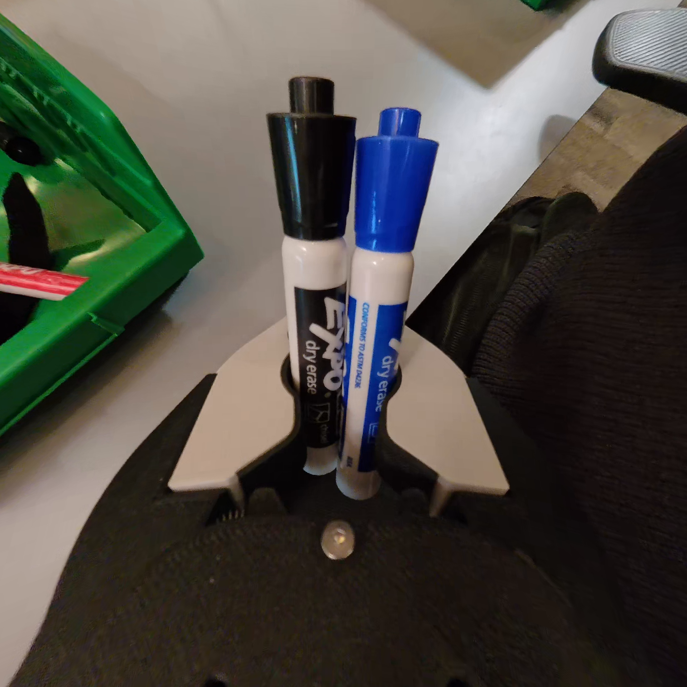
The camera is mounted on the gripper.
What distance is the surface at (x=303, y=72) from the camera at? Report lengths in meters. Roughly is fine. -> 0.26 meters from the camera.
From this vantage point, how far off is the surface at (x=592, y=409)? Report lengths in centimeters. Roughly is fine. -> I'd estimate 16 centimeters.
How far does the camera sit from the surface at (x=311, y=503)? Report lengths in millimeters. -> Roughly 171 millimeters.
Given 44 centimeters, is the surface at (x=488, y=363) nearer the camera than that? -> yes
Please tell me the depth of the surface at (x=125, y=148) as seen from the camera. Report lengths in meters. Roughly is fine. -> Approximately 0.12 meters.
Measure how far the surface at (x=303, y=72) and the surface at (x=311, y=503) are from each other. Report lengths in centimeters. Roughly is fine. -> approx 35 centimeters
